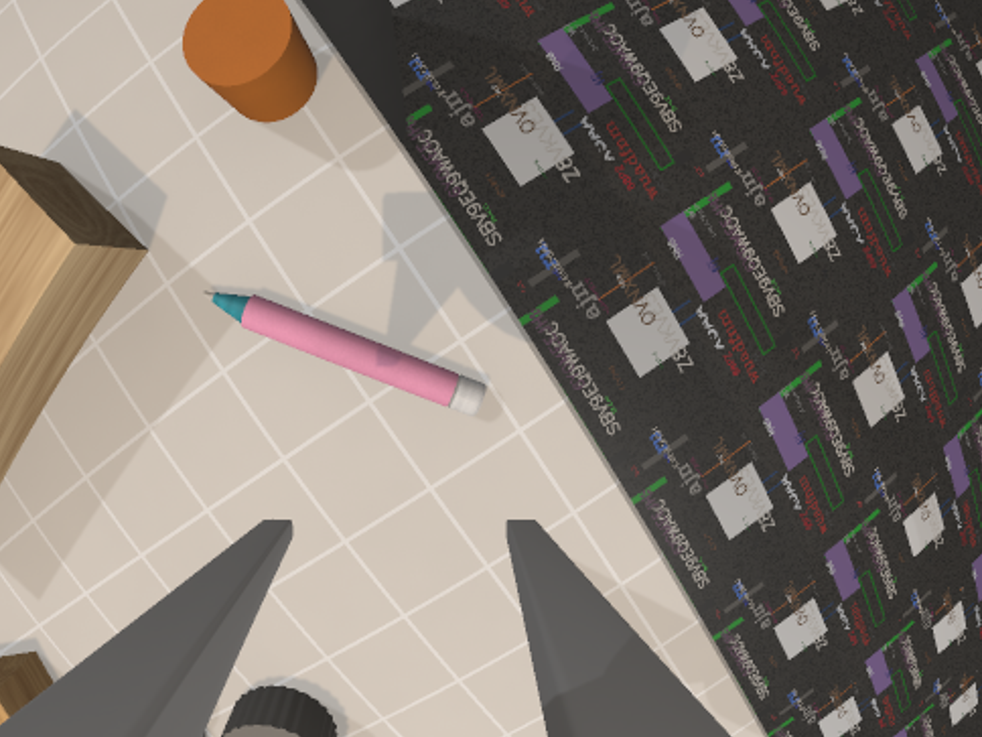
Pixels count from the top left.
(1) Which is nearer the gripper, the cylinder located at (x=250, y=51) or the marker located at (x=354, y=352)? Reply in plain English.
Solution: The marker is closer.
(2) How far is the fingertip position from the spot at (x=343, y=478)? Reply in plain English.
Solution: About 3.8in.
